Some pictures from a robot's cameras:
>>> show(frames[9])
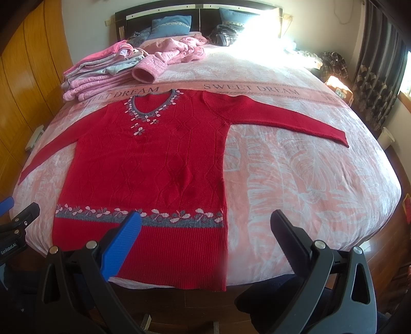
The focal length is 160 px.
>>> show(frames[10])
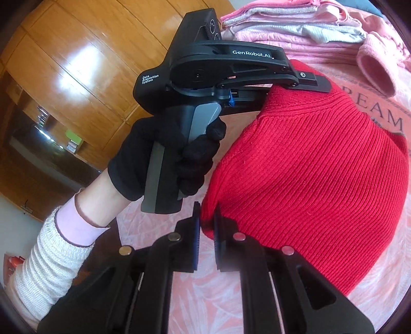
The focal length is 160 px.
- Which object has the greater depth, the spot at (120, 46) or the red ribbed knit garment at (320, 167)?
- Probably the spot at (120, 46).
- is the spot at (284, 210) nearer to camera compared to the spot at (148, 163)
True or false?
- True.
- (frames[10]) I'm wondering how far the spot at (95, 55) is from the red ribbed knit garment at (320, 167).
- About 160.3 cm, straight-line.
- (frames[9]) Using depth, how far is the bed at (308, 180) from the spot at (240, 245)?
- Approximately 21.3 cm.
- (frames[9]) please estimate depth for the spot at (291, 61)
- It's about 89.6 cm away.
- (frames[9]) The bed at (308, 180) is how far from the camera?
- Around 30.1 cm.
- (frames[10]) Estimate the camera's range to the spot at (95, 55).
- Roughly 82.7 cm.
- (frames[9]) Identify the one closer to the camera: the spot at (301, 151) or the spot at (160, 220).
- It's the spot at (160, 220).
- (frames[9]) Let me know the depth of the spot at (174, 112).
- Around 42.3 cm.
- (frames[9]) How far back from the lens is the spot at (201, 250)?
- Depth: 22.0 cm.
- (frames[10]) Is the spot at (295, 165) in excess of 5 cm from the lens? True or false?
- True.
